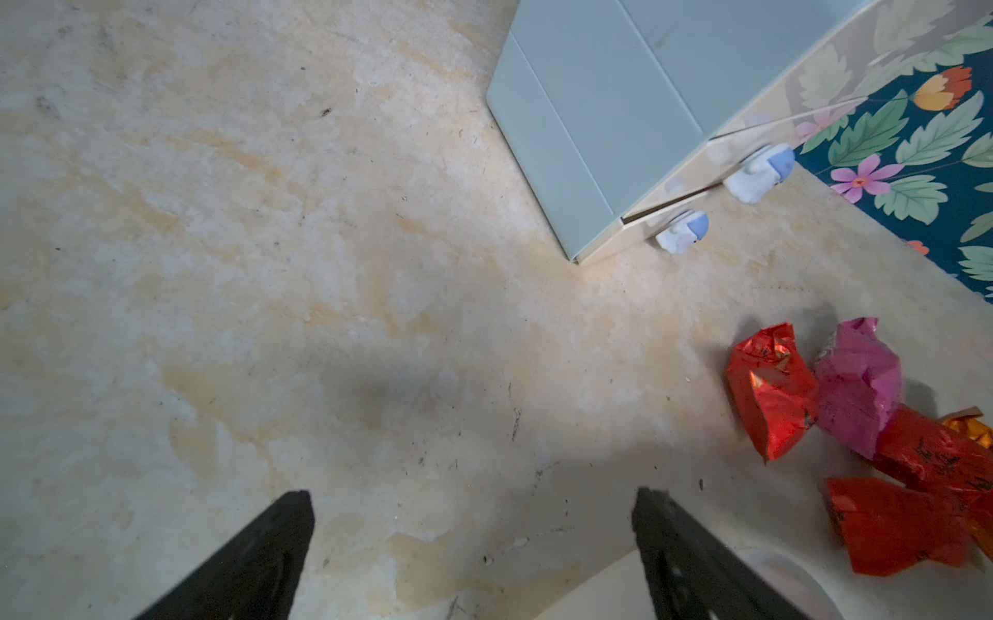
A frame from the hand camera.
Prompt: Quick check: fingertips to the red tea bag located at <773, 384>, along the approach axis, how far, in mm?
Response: Around 106 mm forward.

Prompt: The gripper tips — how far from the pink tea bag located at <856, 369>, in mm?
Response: Around 276 mm to the pink tea bag located at <856, 369>.

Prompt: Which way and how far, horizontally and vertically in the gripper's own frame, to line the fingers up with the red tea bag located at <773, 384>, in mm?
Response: To line the gripper up with the red tea bag located at <773, 384> in its own frame, it should move 176 mm to the right and 44 mm down.

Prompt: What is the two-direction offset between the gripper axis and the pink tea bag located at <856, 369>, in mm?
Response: Aligning the claw with the pink tea bag located at <856, 369> in gripper coordinates takes 243 mm to the right and 46 mm down.

